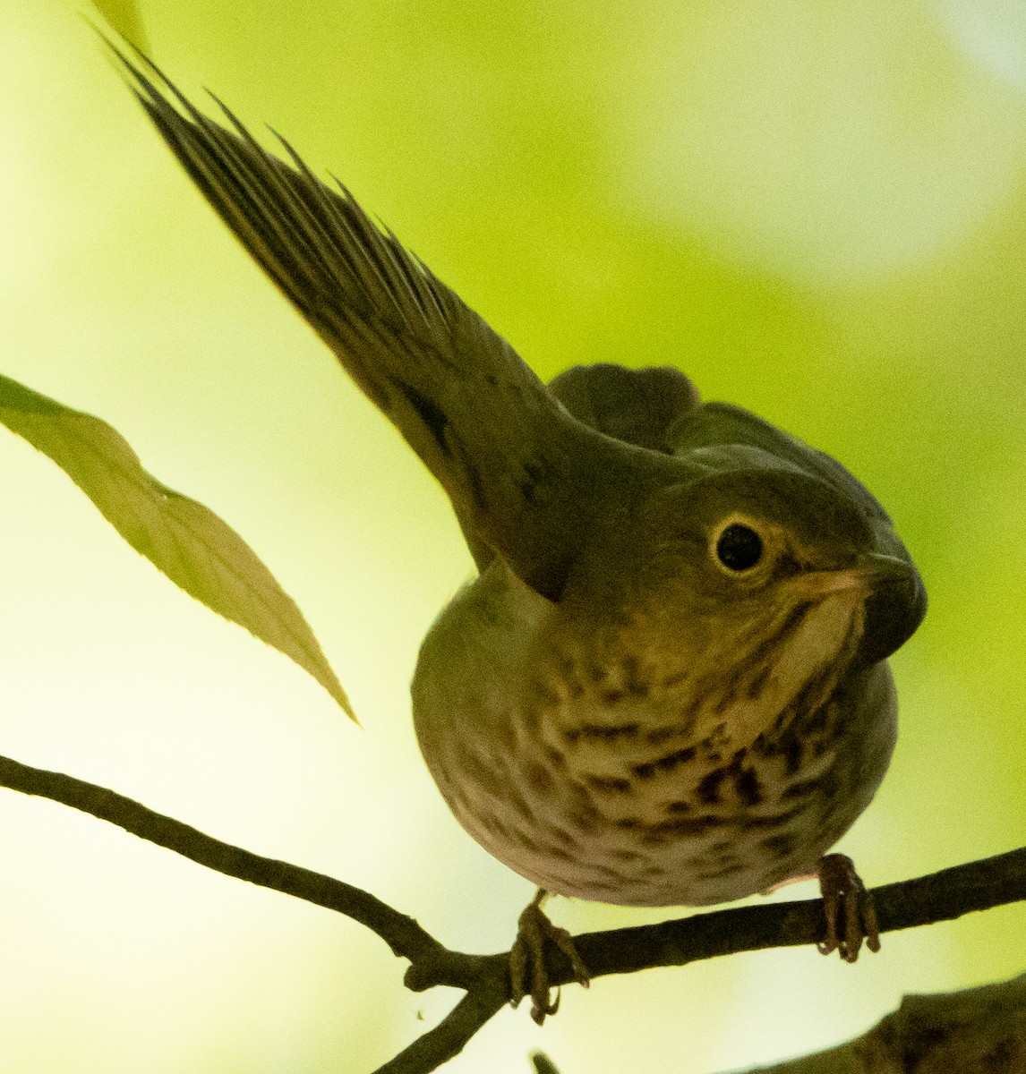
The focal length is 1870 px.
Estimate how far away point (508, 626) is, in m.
0.245
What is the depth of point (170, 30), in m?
0.304
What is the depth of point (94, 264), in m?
0.314
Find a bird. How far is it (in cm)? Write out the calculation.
Position in the image: (605, 583)
Opposite edges: (108, 42), (876, 944)
Size in the image = sqrt((876 - 108)^2 + (944 - 42)^2) = 1185 px
Real size ≈ 14.5 cm
Distance from the camera = focal length * real size / size in the image = 1870 * 14.5 / 1185 = 22.9 cm
